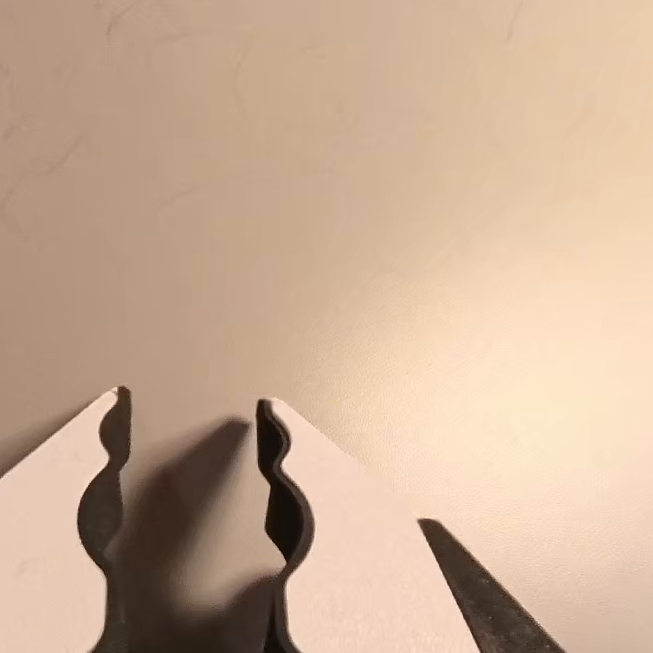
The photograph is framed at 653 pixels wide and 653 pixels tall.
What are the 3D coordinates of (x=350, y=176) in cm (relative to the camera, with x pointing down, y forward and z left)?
(-4.6, 20.9, -0.5)

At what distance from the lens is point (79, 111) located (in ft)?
0.60

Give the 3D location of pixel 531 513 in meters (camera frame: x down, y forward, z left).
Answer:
(0.057, 0.175, -0.059)

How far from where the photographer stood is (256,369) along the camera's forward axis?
0.542 feet

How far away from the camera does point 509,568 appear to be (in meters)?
0.16

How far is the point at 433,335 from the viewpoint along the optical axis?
19.2cm

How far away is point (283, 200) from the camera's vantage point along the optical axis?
195 millimetres

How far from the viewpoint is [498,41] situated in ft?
0.86

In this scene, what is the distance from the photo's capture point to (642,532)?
18.6 cm

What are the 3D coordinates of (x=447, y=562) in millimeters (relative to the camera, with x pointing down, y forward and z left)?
(37, 88, -19)

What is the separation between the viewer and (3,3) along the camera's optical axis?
0.19m

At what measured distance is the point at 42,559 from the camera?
0.238 ft
